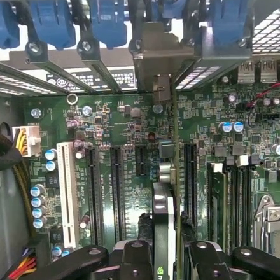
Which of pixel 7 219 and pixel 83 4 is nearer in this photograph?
pixel 83 4

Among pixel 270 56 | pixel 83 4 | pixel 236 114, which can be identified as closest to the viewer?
pixel 83 4

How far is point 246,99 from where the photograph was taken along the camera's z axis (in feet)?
0.675

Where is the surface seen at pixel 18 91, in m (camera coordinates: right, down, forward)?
(-0.083, -0.033, 0.174)

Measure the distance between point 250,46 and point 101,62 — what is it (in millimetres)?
61

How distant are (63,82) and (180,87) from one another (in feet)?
0.266

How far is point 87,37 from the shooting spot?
0.320 feet

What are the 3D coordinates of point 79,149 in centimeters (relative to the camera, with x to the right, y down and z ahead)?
(-4.9, 0.8, 20.7)

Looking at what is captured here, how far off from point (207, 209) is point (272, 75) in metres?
0.121

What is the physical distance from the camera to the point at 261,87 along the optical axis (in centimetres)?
20.4

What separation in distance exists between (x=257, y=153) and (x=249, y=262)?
0.445 feet

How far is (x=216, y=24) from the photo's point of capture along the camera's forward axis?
8.8cm

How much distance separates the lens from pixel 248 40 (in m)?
0.098

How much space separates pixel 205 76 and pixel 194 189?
0.103 meters

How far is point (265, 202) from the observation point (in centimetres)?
21.1

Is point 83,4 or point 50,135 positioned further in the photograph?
point 50,135

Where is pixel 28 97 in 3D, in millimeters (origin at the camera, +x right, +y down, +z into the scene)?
(-90, -35, 208)

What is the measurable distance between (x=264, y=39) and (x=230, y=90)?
6.5 centimetres

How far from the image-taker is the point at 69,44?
0.095 metres

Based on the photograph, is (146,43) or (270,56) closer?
(146,43)

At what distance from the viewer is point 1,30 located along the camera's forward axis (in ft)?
0.289

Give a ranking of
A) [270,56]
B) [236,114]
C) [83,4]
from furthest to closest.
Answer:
[236,114] > [270,56] > [83,4]

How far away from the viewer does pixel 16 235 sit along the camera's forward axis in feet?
0.655
